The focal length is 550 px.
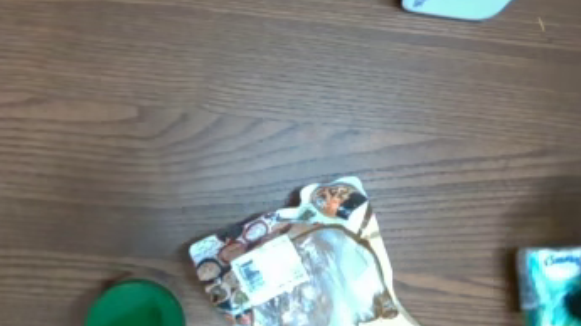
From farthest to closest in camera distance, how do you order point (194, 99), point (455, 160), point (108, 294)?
point (455, 160) > point (194, 99) > point (108, 294)

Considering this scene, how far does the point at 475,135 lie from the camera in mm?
497

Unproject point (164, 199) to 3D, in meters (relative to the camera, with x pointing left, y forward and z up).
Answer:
(0.103, 0.442, -0.030)

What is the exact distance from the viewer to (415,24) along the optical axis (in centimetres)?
49.9

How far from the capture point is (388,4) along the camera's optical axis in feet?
1.629

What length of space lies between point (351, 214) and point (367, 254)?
3.6 cm

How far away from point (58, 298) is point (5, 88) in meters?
0.174

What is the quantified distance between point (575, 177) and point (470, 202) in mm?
105

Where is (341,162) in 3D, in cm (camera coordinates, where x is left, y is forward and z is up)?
(-4.3, 47.2, 0.0)

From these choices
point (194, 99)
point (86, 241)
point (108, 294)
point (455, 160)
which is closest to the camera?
point (108, 294)

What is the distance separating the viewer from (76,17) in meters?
0.447

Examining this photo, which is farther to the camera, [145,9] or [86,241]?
[145,9]

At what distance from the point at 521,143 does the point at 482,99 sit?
0.174 ft

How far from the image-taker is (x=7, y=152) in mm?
424

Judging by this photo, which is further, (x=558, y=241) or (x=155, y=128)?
(x=558, y=241)

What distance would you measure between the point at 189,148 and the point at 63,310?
0.162 metres

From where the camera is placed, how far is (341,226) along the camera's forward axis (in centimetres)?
44.4

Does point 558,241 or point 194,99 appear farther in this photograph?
point 558,241

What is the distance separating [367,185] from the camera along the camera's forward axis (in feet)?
1.554

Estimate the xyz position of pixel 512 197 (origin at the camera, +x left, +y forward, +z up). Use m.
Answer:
(-0.198, 0.496, -0.031)

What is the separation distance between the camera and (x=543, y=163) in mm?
505

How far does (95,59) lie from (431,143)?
0.971ft

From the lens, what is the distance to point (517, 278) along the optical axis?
48.8 cm
